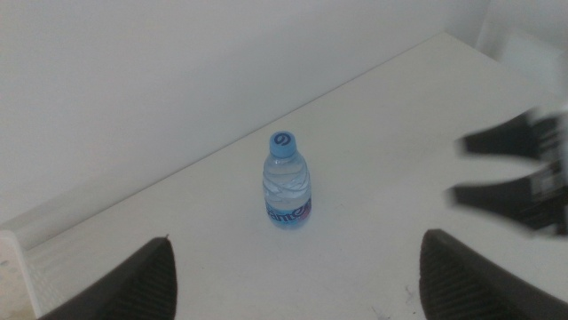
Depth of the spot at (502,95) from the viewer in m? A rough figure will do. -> ~0.73 m
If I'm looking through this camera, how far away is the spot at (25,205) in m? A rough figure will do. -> ~0.55 m
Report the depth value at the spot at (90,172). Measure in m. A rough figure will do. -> ~0.58 m
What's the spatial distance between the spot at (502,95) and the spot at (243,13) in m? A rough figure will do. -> ~0.49 m
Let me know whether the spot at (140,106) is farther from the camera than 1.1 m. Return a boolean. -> false
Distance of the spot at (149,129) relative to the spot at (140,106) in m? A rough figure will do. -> ~0.05 m
